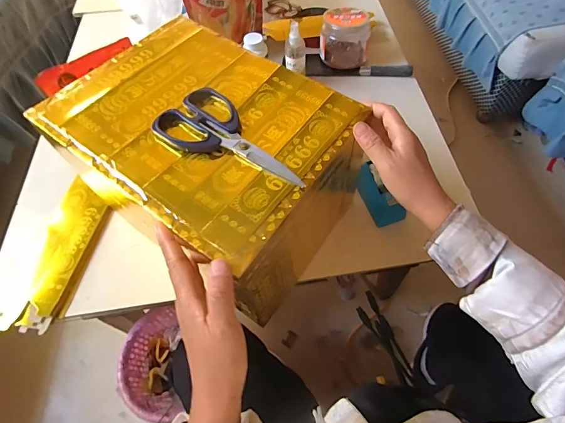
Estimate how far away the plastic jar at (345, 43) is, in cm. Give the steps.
Endpoints: (345, 7), (345, 70)
Physical size ≈ 14.3 cm
Size in pixels = 70 − 7 = 63 px
Focal length ≈ 360 px
Depth = focal length × physical size ÷ size in pixels = 360 × 14.3 ÷ 63 = 81.7 cm
